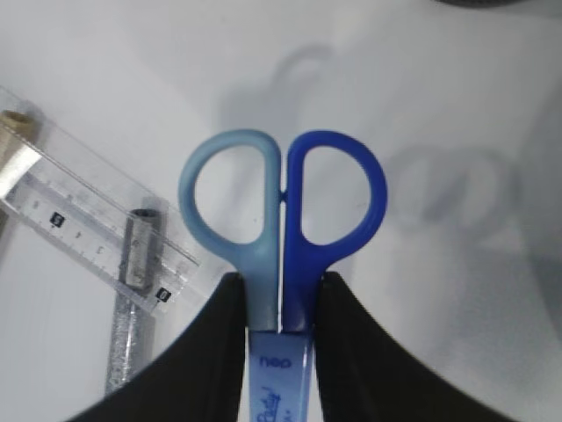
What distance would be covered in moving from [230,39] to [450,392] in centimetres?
13.4

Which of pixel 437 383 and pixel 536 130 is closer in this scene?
pixel 437 383

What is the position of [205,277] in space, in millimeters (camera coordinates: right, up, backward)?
(-32, -35, -181)

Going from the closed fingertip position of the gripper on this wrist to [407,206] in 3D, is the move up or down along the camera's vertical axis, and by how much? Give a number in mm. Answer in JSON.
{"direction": "up", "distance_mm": 21}

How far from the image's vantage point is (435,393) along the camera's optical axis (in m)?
0.066

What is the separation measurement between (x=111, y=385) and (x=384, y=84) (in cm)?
16.7

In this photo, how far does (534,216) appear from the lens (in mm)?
158

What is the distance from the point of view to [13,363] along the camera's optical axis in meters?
0.203

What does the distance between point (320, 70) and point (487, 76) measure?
5.8 centimetres

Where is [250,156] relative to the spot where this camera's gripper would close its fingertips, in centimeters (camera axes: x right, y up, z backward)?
(-1.1, 4.0, -4.6)

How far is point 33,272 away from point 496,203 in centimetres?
19.3

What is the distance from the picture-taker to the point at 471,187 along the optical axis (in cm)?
15.9

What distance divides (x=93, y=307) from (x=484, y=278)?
16.3 cm

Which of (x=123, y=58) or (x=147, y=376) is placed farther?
(x=123, y=58)

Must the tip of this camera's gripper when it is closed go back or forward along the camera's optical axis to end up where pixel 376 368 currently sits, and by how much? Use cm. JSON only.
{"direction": "back", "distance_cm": 4.8}

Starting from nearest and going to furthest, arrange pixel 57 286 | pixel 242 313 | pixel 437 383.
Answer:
pixel 437 383, pixel 242 313, pixel 57 286

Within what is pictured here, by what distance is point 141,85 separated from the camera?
0.544 feet

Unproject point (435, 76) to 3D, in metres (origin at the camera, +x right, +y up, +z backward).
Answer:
(0.053, 0.041, -0.152)

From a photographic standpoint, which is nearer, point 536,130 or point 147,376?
point 147,376

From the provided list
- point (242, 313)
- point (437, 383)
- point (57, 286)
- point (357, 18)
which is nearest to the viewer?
point (437, 383)

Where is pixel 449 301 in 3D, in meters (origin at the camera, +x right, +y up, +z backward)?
(0.065, -0.042, -0.169)

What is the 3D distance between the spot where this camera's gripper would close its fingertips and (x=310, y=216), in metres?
0.052

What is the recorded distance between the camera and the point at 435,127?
0.511ft

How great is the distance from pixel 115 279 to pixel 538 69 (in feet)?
0.569

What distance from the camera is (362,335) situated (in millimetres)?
85

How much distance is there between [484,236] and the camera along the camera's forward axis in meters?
0.162

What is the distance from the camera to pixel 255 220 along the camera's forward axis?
17.2cm
